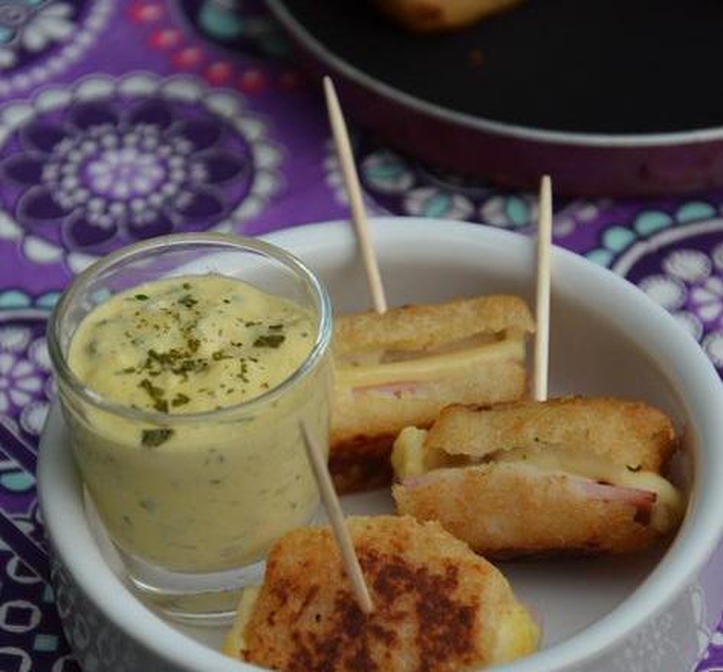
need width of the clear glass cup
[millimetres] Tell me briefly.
Around 52 millimeters across.
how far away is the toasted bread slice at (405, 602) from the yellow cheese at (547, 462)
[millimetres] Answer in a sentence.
The distance is about 49 millimeters.
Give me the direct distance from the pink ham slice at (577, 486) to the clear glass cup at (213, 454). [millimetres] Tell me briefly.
78 millimeters or so.
